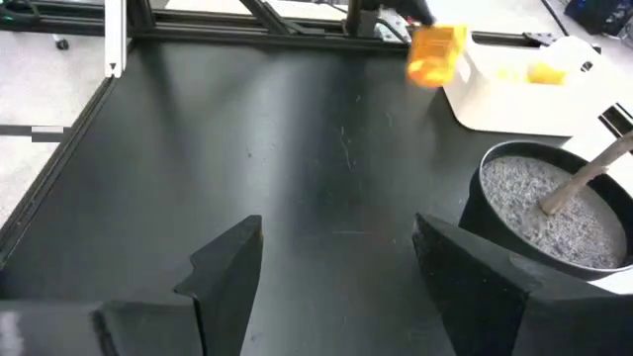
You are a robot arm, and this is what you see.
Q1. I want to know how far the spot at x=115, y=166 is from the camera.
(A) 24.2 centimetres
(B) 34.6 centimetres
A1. (B)

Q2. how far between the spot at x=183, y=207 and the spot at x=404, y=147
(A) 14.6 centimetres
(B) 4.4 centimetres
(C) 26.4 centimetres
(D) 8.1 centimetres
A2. (C)

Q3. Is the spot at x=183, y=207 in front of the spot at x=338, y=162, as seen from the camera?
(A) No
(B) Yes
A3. (B)

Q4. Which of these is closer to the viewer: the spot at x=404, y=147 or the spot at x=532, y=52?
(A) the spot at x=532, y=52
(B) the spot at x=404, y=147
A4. (B)

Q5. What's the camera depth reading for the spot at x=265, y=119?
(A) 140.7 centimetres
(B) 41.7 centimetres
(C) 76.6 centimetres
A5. (B)

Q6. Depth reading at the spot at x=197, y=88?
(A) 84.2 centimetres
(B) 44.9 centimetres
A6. (B)

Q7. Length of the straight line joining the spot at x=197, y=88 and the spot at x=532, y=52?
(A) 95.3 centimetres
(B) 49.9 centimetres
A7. (B)

